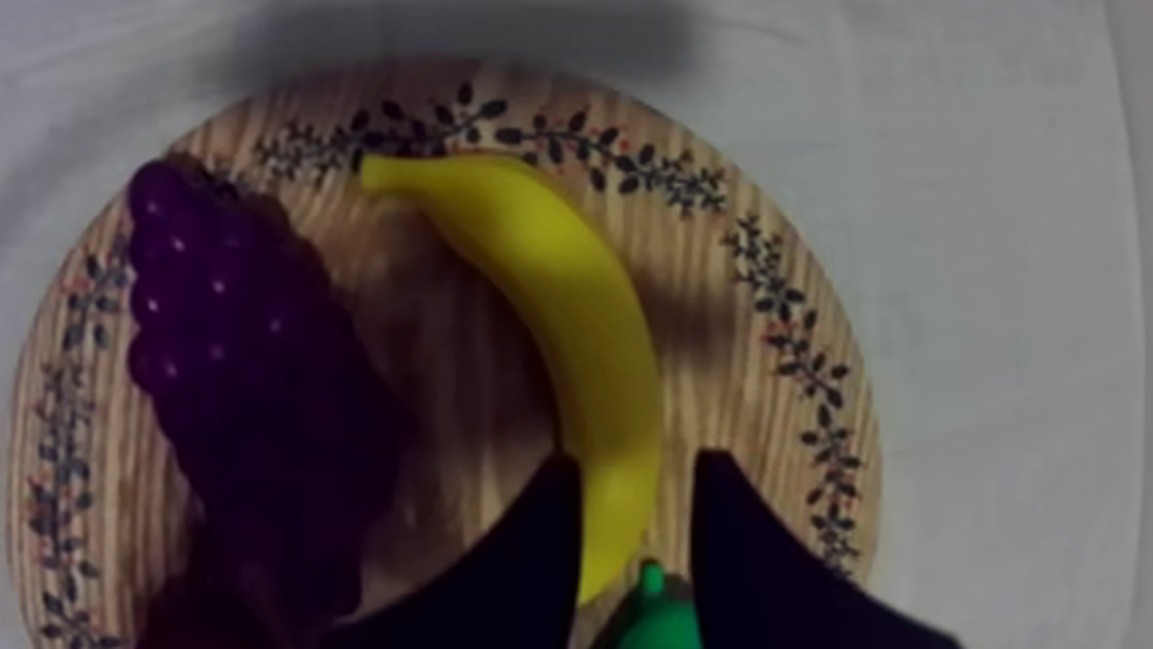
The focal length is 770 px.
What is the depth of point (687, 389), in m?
0.252
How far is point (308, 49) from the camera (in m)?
0.200
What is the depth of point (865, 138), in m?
0.276
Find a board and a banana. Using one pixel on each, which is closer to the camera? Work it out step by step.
Board: at (795, 338), depth ≈ 26.1 cm
Banana: at (555, 299), depth ≈ 20.5 cm
Compare the depths: 20.5 < 26.1
Answer: banana
